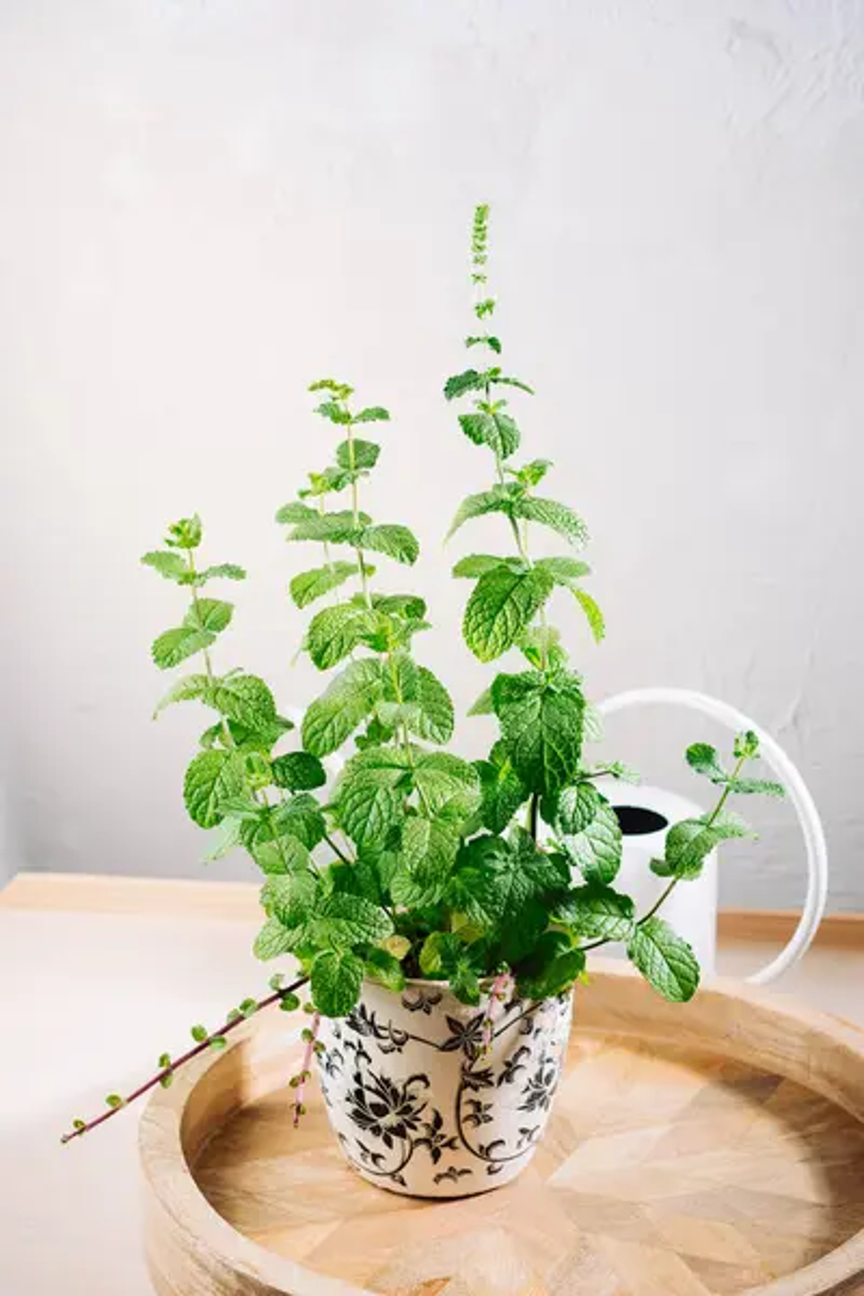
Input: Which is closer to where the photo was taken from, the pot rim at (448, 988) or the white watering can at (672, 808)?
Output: pot rim
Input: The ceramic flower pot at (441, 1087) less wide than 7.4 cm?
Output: no
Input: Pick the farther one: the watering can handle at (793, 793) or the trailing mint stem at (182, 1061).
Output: watering can handle
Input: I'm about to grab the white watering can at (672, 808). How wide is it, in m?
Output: 0.135
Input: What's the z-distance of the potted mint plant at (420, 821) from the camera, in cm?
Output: 111.6
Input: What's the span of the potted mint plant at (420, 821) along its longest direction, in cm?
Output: 48.7
